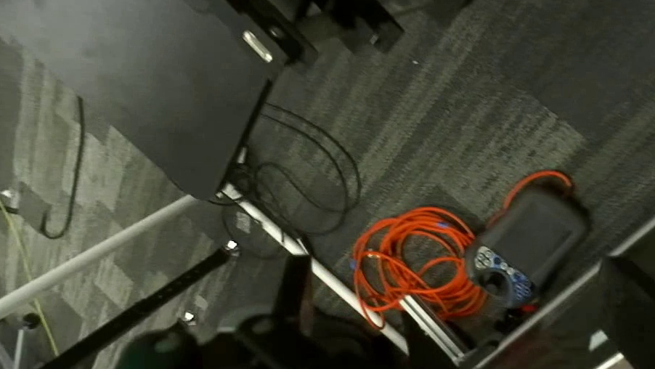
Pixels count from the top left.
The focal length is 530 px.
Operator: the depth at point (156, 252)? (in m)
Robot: Roughly 1.896m.
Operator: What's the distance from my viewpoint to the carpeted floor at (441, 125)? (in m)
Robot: 1.196m.
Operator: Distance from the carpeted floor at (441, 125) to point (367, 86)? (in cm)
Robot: It's about 19.8cm.
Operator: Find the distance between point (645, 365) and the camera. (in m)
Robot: 0.129m.
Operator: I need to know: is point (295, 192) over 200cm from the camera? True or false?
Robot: false
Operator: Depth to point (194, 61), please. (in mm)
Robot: Roughly 374mm from the viewpoint.
